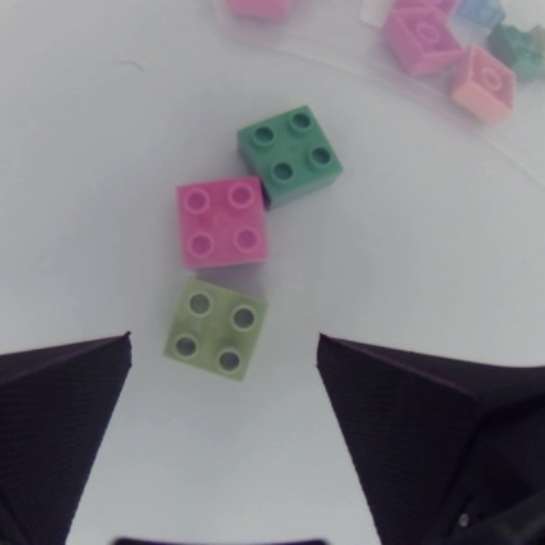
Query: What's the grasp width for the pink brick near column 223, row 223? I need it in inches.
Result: 1.2
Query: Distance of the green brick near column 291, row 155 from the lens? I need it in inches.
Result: 4.9
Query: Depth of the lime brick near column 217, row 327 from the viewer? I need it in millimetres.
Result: 121
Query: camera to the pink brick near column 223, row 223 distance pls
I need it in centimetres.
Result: 12.3
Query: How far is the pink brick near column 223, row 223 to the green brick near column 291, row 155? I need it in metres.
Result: 0.037
